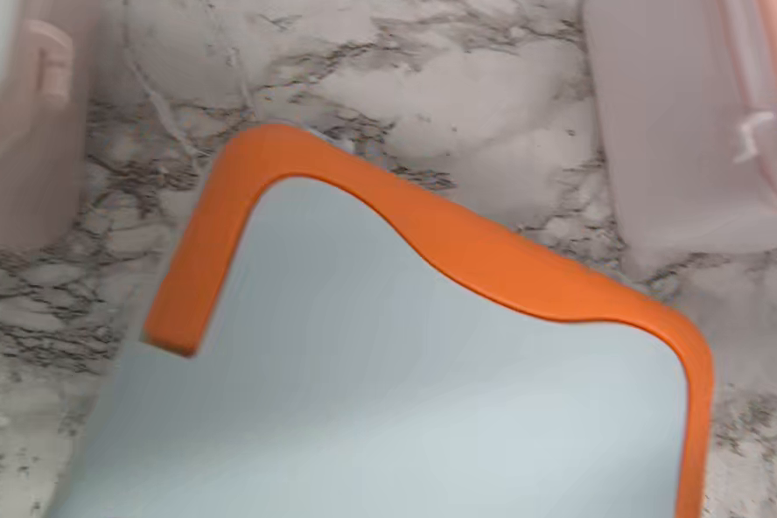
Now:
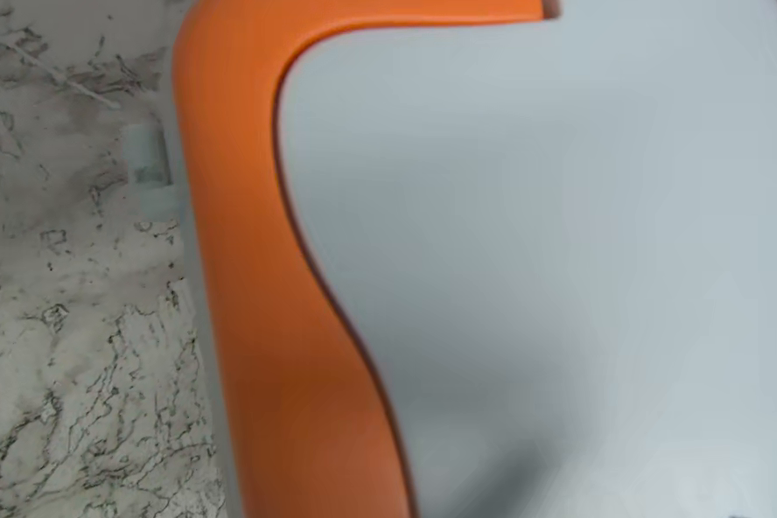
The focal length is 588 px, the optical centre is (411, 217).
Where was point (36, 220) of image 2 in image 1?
hidden
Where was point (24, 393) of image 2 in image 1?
hidden
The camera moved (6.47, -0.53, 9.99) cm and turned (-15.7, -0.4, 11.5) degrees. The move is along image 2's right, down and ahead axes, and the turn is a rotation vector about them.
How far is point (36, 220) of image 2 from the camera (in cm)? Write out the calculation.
Same point in image 1: hidden, so can't triangulate
Depth: about 22.5 cm
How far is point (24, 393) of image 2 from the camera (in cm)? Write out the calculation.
Same point in image 1: hidden, so can't triangulate
Depth: about 22.0 cm
